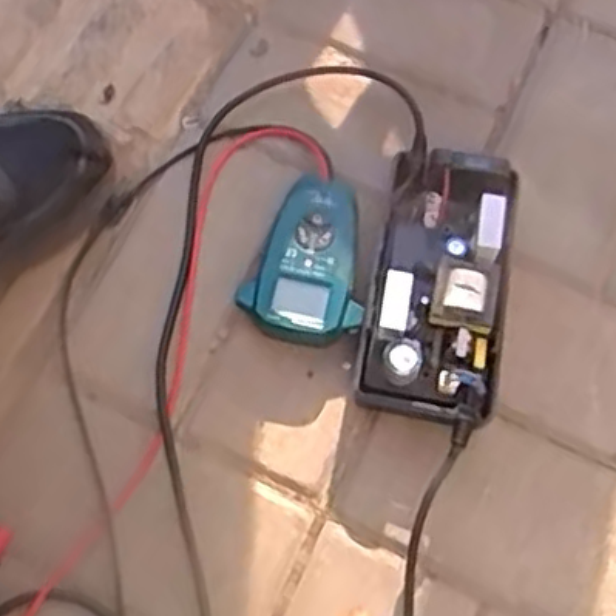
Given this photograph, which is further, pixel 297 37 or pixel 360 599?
pixel 297 37

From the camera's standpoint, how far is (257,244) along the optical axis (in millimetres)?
598

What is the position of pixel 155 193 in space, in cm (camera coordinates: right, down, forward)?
(-10.6, -8.0, 60.6)

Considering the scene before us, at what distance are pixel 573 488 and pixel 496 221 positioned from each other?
0.16m

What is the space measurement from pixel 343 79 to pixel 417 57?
57 millimetres

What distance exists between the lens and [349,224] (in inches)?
22.42

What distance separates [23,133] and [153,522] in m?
0.26

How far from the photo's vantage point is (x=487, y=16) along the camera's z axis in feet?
2.14

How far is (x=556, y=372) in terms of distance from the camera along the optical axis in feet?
1.89

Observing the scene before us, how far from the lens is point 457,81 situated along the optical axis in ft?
2.08

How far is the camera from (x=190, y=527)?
544 mm

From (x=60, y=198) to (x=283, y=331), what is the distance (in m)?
0.17

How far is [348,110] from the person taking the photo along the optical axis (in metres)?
0.63

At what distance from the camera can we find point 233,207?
0.61 metres

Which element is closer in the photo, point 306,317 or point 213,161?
point 306,317

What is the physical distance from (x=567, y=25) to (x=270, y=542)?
0.42m

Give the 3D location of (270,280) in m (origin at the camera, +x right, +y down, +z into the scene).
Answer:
(-0.024, -0.019, 0.564)

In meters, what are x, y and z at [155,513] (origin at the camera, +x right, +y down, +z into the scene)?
(-0.091, 0.118, 0.546)

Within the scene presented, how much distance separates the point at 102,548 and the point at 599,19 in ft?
1.63

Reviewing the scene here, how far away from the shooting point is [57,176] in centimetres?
56.1
